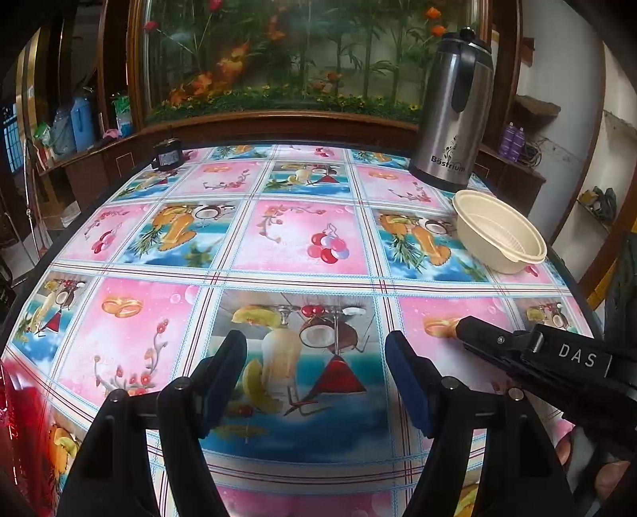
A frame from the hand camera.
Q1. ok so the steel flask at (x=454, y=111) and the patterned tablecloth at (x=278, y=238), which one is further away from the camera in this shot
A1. The steel flask

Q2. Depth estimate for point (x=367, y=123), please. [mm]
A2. 966 millimeters

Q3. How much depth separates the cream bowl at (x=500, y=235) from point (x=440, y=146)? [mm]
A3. 56 millimeters

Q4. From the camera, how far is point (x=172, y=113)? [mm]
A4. 892 millimeters

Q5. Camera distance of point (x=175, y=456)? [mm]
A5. 42 millimeters

